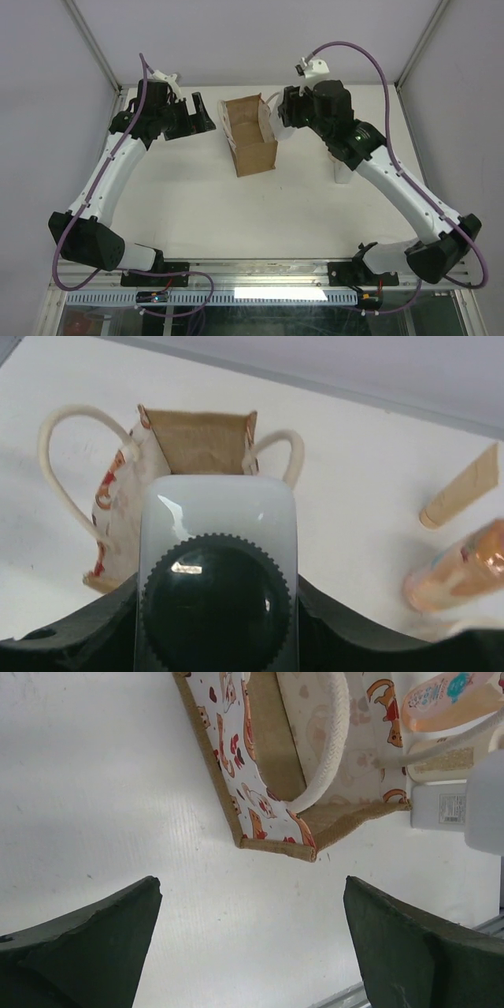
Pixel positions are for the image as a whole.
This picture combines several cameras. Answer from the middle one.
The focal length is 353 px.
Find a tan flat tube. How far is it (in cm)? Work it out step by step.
Pixel: (459, 492)
Opposite edges: (455, 478), (475, 500)
Span in the image = sqrt((475 - 455)^2 + (500 - 478)^2) = 30 px
Physical span ≈ 3.3 cm
Distance = focal length * physical span / span in the image = 353 * 3.3 / 30 = 38.8 cm
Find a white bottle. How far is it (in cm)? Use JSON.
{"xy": [215, 514], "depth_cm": 9.7}
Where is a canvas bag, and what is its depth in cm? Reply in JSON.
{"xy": [197, 442], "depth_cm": 45.0}
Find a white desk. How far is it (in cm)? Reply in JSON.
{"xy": [356, 469], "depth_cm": 51.4}
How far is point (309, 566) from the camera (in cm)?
46.9
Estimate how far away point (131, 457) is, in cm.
39.9
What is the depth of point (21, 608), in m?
0.485
